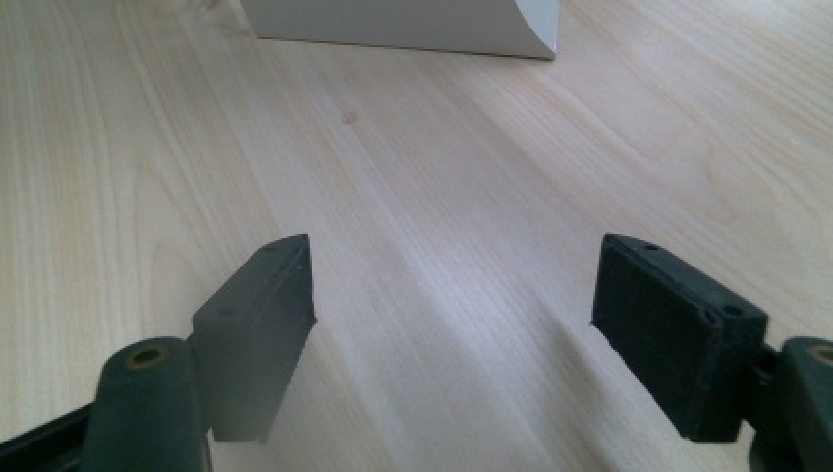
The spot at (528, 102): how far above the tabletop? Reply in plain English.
Measured up from the tabletop, the spot at (528, 102) is at 0.0 inches.
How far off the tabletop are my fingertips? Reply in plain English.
The tool tip's height over the tabletop is 0.8 inches.
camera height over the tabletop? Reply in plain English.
The lens's height over the tabletop is 4.8 inches.
